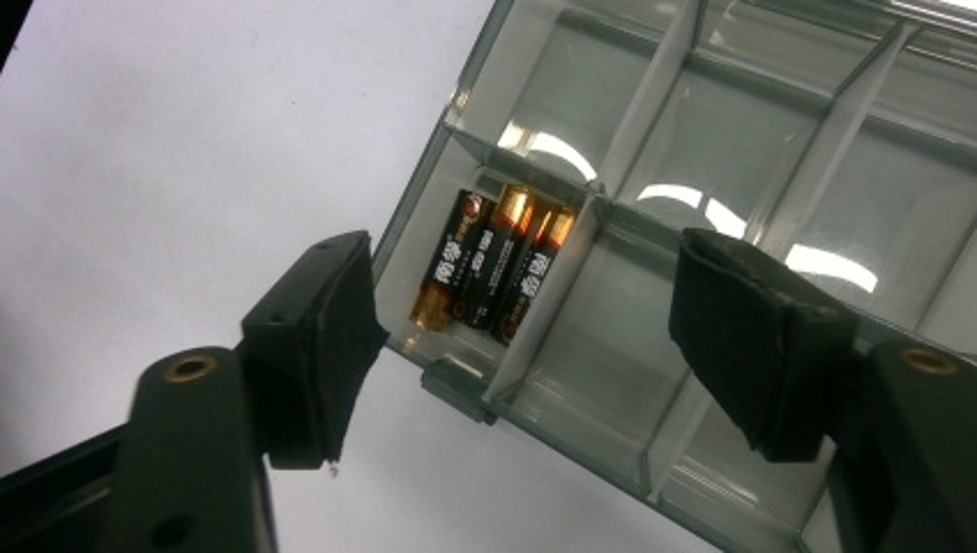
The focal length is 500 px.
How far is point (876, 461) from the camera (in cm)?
6.4
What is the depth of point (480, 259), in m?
0.17
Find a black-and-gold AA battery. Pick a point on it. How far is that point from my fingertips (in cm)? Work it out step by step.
Where the fingertips would meet: at (527, 305), depth: about 11.2 cm
Black-and-gold AA battery: at (473, 208), depth: about 16.6 cm
Forward = object depth - fingertip depth = 16.6 - 11.2 = 5.4 cm
Right of the fingertips: about -1.3 cm
Down from the fingertips: about -2.9 cm
Total distance = sqrt(forward^2 + right^2 + down^2) = sqrt(5.4^2 + (-1.3)^2 + (-2.9)^2) = 6.3 cm
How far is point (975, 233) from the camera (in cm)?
14.3
